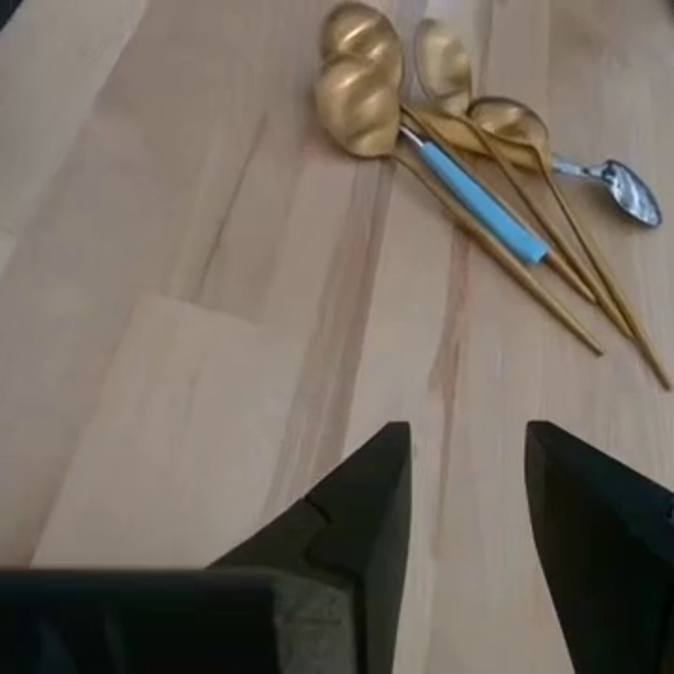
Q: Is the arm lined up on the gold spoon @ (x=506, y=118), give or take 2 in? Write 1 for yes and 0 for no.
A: 0
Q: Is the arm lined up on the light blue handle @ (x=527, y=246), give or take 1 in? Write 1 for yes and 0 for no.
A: 0
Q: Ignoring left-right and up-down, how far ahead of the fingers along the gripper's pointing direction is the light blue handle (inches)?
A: 8.7 in
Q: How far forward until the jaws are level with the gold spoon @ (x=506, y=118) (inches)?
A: 11.0 in
